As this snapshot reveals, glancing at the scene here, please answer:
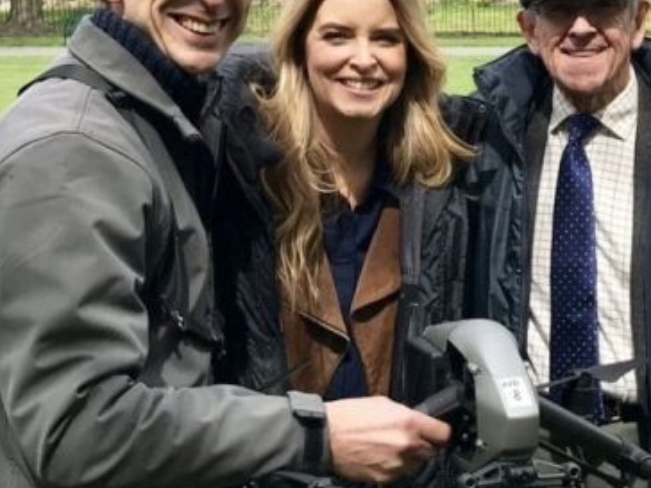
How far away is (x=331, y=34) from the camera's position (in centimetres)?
359

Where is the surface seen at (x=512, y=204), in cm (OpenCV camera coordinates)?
(44, -9, 356)

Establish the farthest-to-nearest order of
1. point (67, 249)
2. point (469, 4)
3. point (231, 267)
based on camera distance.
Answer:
point (469, 4), point (231, 267), point (67, 249)

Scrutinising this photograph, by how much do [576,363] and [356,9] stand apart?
0.97 metres

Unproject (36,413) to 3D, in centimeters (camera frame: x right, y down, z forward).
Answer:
(-43, 26, 230)

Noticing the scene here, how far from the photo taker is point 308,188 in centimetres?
348

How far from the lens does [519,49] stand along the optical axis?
3772mm

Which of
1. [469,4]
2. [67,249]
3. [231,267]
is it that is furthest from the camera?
[469,4]

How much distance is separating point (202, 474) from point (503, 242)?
138 cm

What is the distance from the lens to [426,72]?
367 centimetres

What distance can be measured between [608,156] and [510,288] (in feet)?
1.26

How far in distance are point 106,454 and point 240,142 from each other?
1121mm

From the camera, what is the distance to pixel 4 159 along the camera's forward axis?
232 cm

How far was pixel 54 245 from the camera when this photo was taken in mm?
2264

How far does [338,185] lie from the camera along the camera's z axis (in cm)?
361

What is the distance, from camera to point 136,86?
2.58 metres

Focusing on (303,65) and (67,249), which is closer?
(67,249)

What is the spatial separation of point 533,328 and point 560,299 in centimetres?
10

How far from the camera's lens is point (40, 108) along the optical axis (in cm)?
244

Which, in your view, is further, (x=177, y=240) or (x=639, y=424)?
(x=639, y=424)

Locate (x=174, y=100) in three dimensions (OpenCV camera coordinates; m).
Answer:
(-0.27, -0.25, 2.69)

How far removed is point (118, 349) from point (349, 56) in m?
1.44

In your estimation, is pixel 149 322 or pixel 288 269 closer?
pixel 149 322
